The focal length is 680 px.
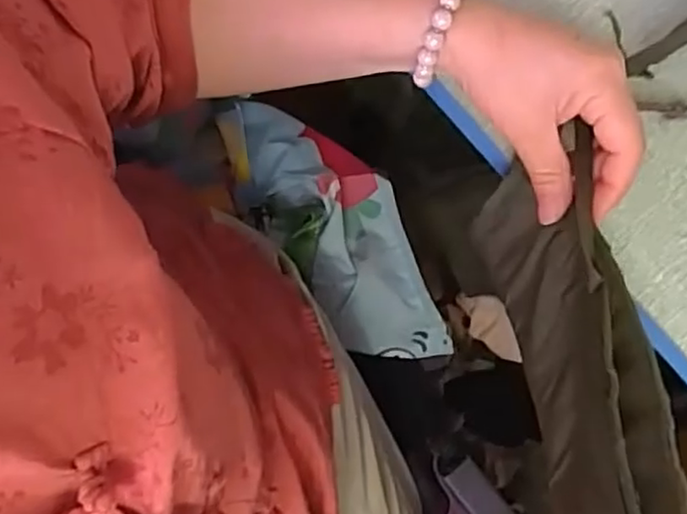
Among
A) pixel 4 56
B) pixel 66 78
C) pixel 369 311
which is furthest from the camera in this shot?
pixel 369 311

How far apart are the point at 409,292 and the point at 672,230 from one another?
31.8 cm

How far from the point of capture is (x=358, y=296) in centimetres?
64.7

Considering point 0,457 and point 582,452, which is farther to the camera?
point 582,452

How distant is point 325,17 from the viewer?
348 millimetres

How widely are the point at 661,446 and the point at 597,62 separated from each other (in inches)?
6.64

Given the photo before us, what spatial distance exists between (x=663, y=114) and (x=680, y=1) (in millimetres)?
80

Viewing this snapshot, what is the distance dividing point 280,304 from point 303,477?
119 millimetres

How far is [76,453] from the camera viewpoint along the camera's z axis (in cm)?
25.1

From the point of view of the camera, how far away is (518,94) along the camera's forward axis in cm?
33.5

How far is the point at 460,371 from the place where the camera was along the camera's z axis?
85.8 centimetres

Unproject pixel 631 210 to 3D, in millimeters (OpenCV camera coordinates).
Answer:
(165, -27, 390)

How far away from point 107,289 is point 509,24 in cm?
22.2

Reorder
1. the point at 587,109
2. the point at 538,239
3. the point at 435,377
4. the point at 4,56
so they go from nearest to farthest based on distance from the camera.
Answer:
the point at 4,56, the point at 587,109, the point at 538,239, the point at 435,377

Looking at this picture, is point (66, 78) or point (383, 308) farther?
point (383, 308)

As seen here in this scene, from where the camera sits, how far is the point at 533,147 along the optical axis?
346 mm

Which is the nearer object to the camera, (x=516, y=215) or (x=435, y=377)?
(x=516, y=215)

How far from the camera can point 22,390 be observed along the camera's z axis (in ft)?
0.770

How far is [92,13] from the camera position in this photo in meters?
0.288

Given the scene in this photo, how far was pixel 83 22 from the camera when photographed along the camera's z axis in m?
0.284

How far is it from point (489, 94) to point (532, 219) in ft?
0.243

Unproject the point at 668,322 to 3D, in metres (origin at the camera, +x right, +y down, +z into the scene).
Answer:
(0.179, 0.036, 0.379)

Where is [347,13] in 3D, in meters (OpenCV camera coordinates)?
(0.002, -0.125, 0.344)
